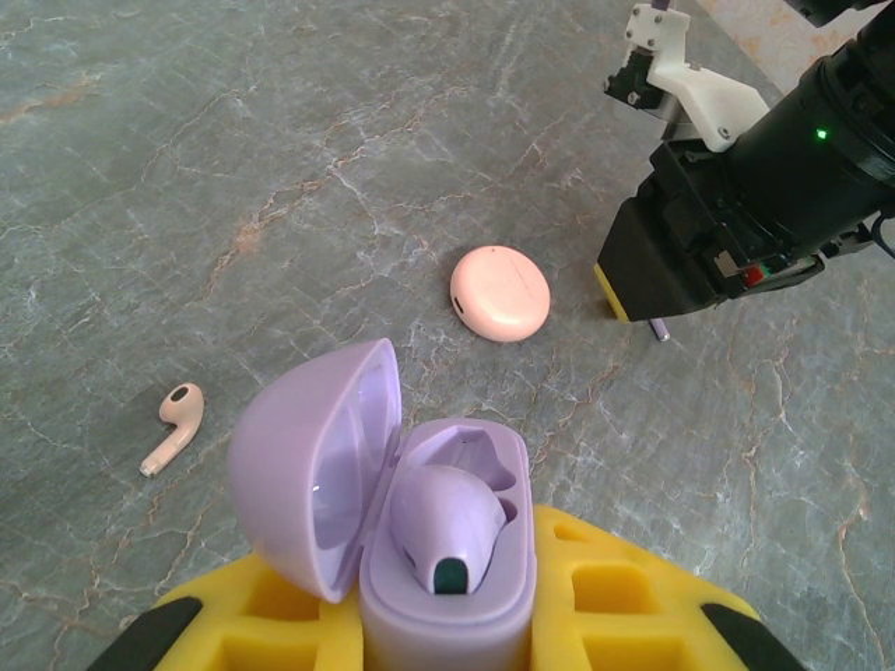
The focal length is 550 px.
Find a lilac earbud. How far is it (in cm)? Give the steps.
Position in the image: (449, 517)
Edge pixels: (448, 466), (448, 593)
Size in the image = 593 - 466 = 127 px
Physical size: about 1.4 cm
Depth = focal length * physical size / size in the image = 550 * 1.4 / 127 = 6.1 cm
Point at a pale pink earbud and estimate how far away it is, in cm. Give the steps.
Position in the image: (182, 408)
Edge pixels: (162, 468), (191, 383)
Size in the image = sqrt((191 - 162)^2 + (468 - 383)^2) = 90 px
Physical size: about 3.0 cm
Depth = focal length * physical size / size in the image = 550 * 3.0 / 90 = 18.3 cm
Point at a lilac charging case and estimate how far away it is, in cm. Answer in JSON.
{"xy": [318, 450], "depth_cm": 5.8}
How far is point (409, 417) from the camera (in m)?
0.231
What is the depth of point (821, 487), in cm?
30.6
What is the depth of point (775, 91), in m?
0.538
